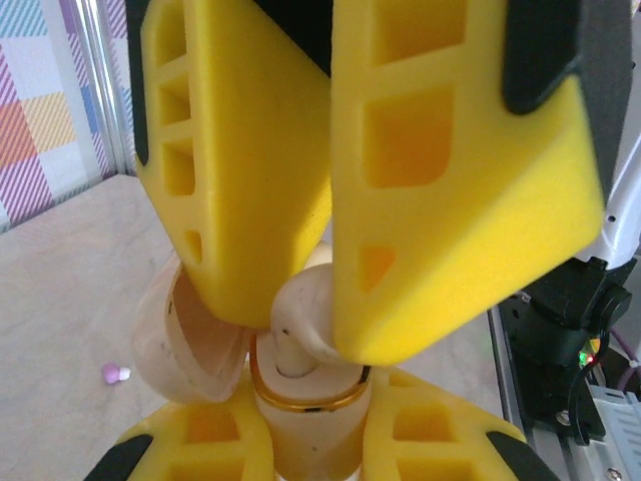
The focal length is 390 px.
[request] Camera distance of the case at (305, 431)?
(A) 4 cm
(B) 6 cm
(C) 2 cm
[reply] B
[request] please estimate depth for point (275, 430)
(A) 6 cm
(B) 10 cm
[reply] A
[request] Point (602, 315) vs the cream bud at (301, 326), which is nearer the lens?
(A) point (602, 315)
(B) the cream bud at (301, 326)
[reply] B
